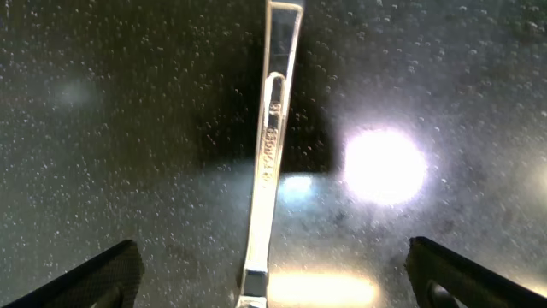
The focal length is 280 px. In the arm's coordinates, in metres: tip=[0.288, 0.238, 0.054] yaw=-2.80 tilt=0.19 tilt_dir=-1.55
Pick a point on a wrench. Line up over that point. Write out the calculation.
Wrench: at (272, 145)
Going straight down, the gripper lands at: (268, 200)
Offset right in the image ≈ 0.002 m
Offset up in the image ≈ 0.029 m
Image right, in the arm's axes = (cos(yaw), sin(yaw)) = (cos(-2.80), sin(-2.80)) = (-0.942, -0.335)
Image up, in the arm's axes = (-sin(yaw), cos(yaw)) = (0.335, -0.942)
Move = offset right · image right + offset up · image up = 0.002 · (-0.942, -0.335) + 0.029 · (0.335, -0.942) = (0.008, -0.028) m
Target = tip + move = (0.288, 0.238) + (0.008, -0.028) = (0.296, 0.210) m
Distance to move = √(0.008² + (-0.028)²) = 0.029 m
Lined up before the move (within 0.02 m)? 0.029 ≥ 0.02, so no
